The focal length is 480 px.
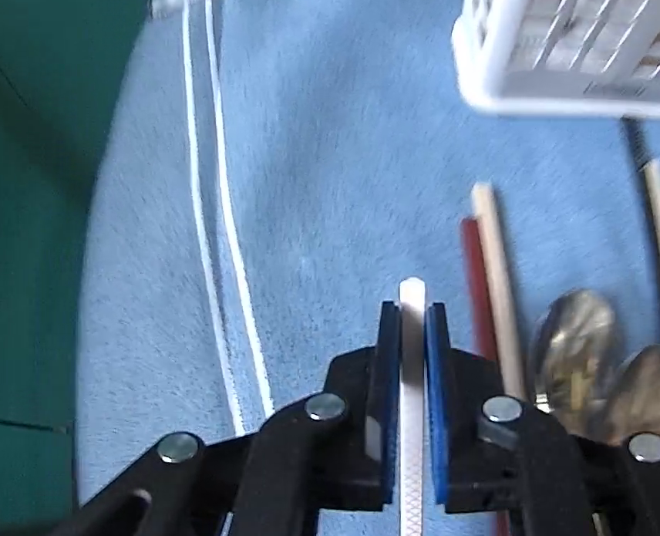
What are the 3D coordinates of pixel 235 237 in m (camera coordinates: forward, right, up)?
(0.194, -0.039, 0.012)

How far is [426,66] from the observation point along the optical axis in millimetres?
214

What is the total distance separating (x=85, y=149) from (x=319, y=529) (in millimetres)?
660

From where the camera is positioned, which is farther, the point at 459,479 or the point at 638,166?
the point at 638,166

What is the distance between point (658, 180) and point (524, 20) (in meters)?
0.103

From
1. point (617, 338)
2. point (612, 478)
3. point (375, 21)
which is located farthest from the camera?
point (375, 21)

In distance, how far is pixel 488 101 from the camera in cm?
20.2

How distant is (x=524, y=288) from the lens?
17.9 centimetres

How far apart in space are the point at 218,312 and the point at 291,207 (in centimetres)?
5.3

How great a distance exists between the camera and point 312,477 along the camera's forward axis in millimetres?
67

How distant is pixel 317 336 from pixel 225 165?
0.281 feet

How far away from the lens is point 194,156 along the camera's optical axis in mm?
207

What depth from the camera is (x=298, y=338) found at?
7.06 inches

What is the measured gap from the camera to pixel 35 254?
0.539 metres

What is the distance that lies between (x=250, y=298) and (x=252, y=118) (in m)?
0.084

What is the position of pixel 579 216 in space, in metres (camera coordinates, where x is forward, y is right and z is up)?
(0.185, 0.108, 0.020)

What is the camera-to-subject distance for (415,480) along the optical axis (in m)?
0.124

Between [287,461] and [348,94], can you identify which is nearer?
[287,461]

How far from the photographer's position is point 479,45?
0.180m

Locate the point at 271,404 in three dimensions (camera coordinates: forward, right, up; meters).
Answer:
(0.171, -0.023, -0.051)

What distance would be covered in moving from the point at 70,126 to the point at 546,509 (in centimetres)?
70.9

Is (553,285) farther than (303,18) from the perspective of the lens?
No

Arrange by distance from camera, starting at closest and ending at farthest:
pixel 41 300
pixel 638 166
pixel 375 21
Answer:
pixel 638 166
pixel 375 21
pixel 41 300
